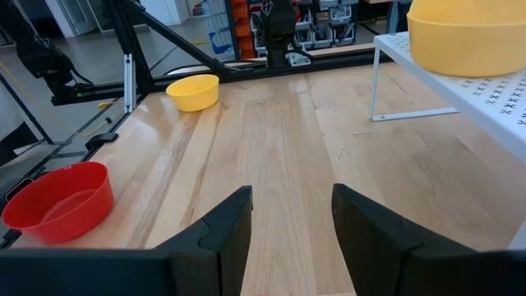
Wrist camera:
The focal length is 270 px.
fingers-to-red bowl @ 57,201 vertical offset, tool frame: 14.6 centimetres down
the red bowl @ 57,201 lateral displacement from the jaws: 30.6 centimetres left
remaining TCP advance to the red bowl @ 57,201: 23.1 centimetres
